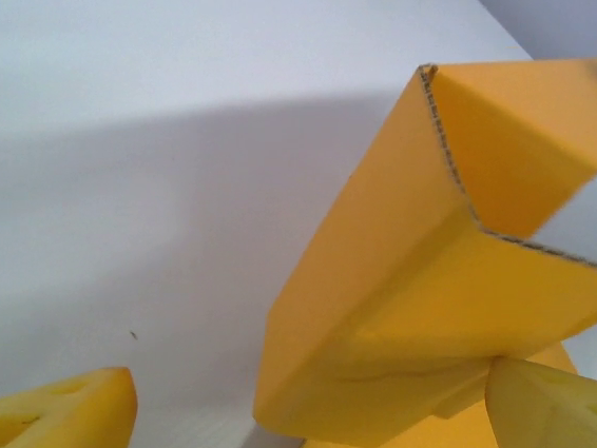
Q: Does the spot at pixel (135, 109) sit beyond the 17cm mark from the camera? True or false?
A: True
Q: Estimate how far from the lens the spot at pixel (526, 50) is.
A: 64.5cm
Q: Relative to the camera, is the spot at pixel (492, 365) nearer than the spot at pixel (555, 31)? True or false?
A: True
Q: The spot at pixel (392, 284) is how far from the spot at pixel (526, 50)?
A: 71.8cm
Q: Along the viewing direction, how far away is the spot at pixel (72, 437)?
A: 7.0cm
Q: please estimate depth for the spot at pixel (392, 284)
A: 7.7cm
